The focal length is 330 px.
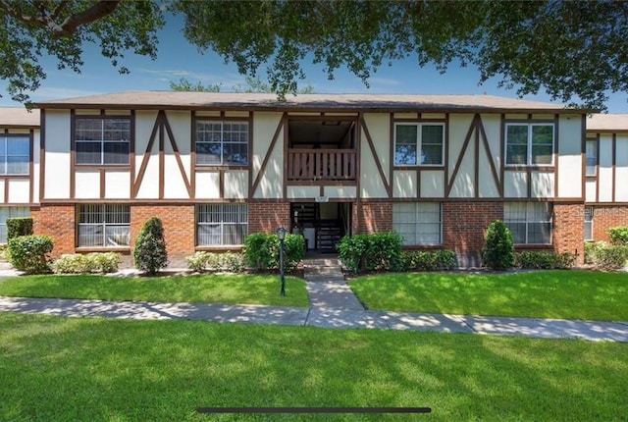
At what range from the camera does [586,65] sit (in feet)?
26.2

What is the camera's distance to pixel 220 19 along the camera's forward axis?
7781mm

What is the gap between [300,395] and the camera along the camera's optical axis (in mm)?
3764

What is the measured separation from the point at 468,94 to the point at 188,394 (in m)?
18.6

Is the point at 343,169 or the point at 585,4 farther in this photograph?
the point at 343,169

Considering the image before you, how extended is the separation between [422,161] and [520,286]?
5.58 metres

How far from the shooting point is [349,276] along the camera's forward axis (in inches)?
436

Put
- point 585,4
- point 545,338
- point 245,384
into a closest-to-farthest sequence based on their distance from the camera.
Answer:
point 245,384, point 545,338, point 585,4

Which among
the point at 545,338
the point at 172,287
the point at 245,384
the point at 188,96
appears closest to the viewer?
the point at 245,384

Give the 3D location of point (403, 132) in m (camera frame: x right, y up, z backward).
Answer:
(3.49, 3.04, -12.73)

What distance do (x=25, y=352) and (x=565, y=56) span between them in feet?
40.3

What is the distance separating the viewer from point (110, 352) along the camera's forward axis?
16.1ft

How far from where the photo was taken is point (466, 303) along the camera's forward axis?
8.02m

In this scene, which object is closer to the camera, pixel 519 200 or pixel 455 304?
pixel 455 304

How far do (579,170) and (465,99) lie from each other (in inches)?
218

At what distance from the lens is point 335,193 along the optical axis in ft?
40.9

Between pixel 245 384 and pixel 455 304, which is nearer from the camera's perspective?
pixel 245 384

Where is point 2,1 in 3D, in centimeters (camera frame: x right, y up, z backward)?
(-708, 476, -743)

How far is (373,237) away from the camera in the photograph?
11.4 meters

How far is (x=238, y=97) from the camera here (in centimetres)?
1436

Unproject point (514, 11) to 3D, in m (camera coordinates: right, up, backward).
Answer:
(4.45, 4.43, -7.25)

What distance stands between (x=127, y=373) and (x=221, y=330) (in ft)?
6.08

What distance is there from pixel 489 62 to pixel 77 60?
39.6ft
